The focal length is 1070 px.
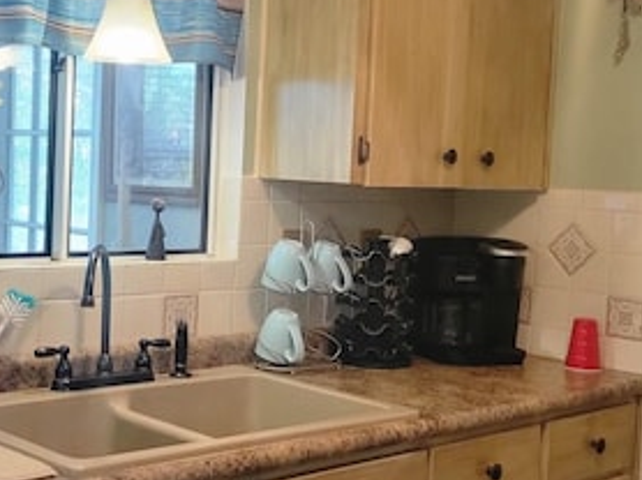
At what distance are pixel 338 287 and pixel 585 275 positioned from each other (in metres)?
0.74

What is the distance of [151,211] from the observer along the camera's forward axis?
2650mm

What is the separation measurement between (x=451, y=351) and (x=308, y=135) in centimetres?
72

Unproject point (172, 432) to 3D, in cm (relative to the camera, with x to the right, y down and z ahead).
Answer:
(-30, 38, 211)

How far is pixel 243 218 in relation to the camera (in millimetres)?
2752

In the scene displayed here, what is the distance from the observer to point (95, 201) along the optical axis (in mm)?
2552

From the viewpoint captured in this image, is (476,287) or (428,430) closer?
(428,430)

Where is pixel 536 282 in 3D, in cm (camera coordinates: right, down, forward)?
(62, 12, 313)

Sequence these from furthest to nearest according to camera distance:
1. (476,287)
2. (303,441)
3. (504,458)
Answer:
(476,287), (504,458), (303,441)

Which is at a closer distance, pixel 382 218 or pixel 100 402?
pixel 100 402

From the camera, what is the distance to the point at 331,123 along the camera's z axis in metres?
2.61

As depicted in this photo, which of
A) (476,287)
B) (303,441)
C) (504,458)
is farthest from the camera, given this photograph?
(476,287)

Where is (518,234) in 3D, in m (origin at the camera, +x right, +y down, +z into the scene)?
(0.57, -0.02, 3.17)

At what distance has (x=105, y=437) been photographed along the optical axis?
230cm

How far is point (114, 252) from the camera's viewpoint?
2.60m

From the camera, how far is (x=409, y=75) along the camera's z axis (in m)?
2.68

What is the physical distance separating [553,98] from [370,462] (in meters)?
1.38

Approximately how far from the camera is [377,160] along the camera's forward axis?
2.62 m

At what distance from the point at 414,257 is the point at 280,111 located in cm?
56

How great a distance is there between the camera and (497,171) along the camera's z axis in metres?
2.93

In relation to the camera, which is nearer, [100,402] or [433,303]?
[100,402]

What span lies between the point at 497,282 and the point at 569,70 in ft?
2.11

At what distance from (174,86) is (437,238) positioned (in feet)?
2.77
